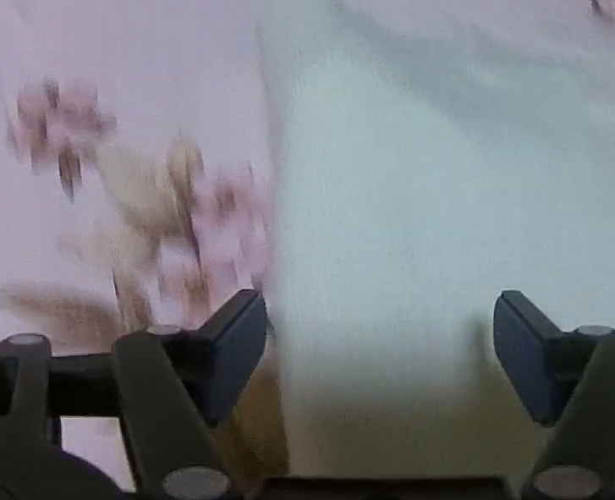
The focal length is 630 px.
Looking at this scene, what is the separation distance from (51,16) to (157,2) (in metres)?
0.061

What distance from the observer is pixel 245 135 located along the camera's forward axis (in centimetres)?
27.6

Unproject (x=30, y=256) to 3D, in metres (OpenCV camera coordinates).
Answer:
(-0.105, 0.005, 0.223)

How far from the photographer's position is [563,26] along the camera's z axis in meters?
0.390

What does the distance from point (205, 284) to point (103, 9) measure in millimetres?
179

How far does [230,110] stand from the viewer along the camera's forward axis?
0.930ft

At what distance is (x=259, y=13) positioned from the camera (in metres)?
0.330

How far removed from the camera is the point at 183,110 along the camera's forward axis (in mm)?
279

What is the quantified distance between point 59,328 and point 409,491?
0.575 ft

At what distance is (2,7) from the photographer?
0.302 m

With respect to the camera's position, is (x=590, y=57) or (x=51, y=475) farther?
(x=590, y=57)

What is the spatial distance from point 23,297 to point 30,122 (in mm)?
89

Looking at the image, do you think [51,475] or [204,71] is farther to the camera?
[204,71]

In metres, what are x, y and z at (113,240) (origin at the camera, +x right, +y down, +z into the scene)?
(-0.074, -0.002, 0.233)

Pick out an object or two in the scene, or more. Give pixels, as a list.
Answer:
- cream knit garment (468,190)

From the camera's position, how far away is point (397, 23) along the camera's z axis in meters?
0.347

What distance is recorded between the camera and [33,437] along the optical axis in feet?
0.234

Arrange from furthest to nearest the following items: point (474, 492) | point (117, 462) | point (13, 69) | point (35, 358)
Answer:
point (13, 69)
point (117, 462)
point (35, 358)
point (474, 492)
